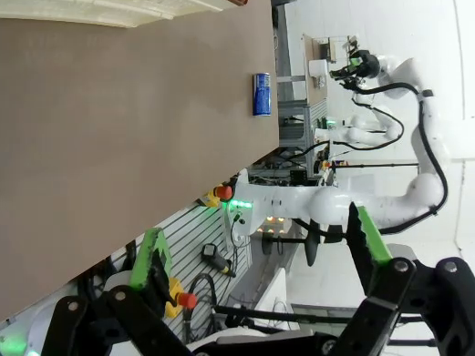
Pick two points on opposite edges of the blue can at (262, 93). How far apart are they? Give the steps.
Actual size ≈ 13.3 cm
Endpoints: (262, 73), (262, 115)
Size in pixels = 115 - 73 = 42 px
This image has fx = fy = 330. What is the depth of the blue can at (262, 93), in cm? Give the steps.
Distance = focal length * actual size / size in pixels = 330 * 13.3 / 42 = 104.5 cm
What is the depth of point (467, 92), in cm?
362.8
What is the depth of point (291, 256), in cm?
430.8
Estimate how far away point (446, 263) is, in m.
0.102
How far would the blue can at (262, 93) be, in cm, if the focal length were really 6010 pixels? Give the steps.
Distance = focal length * actual size / size in pixels = 6010 * 13.3 / 42 = 1903.2 cm
